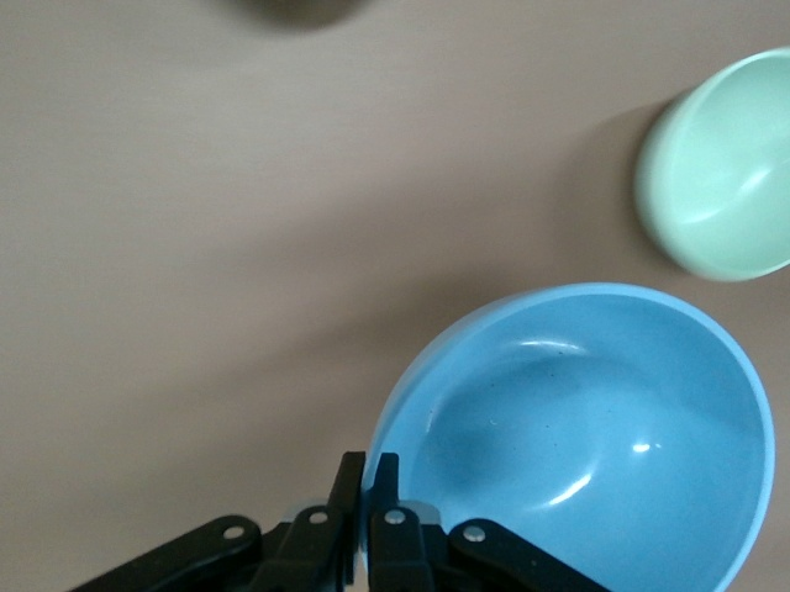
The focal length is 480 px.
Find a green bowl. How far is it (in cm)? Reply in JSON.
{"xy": [714, 159], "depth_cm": 32.2}
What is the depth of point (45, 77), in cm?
27.3
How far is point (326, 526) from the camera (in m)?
0.114
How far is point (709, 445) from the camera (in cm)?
16.0
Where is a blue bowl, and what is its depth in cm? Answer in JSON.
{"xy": [590, 418], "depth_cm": 17.7}
